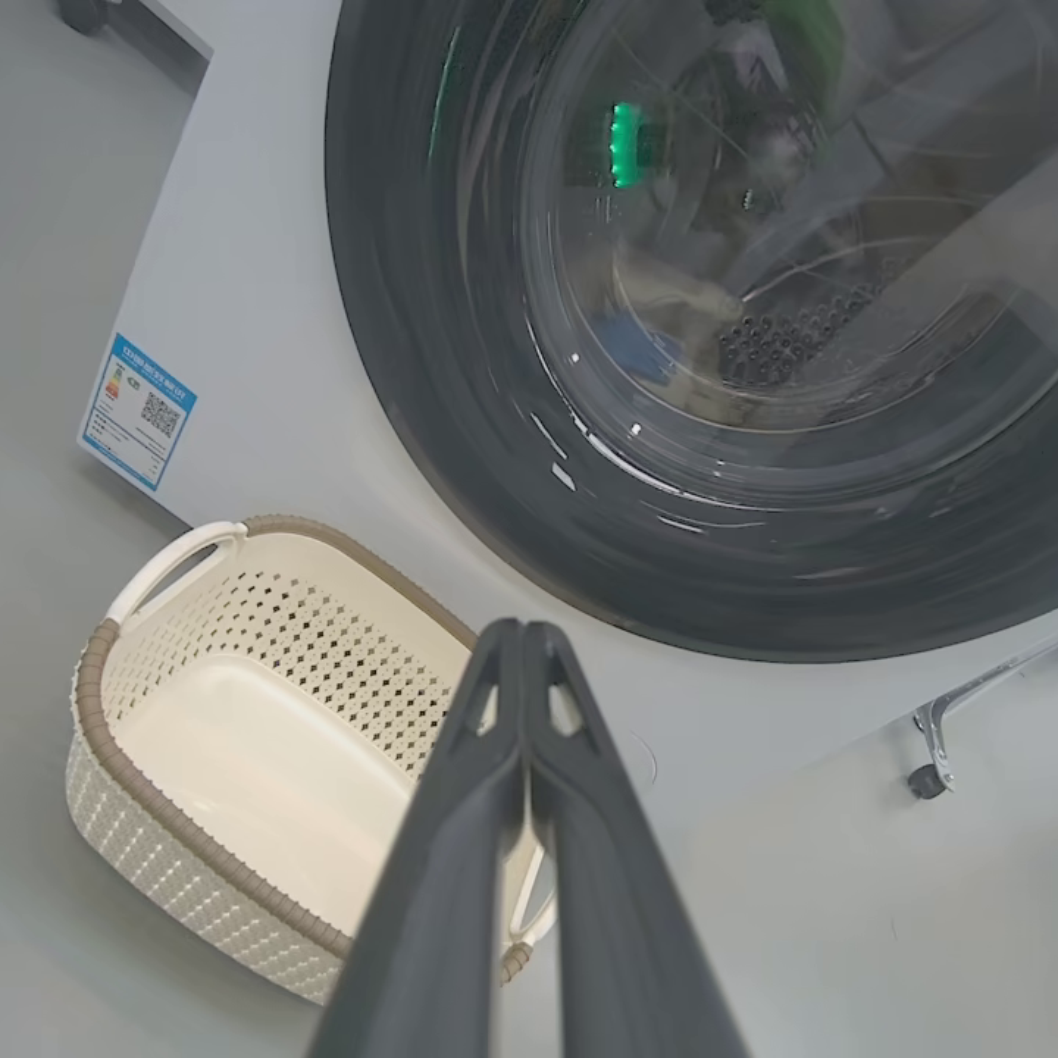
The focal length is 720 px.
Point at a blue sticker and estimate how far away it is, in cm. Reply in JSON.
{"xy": [141, 398], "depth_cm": 45.8}
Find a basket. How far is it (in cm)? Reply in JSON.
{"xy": [266, 678], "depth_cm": 51.8}
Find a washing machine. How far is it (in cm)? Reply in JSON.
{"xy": [664, 416], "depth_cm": 41.7}
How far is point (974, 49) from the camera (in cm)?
30.3
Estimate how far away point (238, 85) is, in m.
0.344
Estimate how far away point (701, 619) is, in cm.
42.2
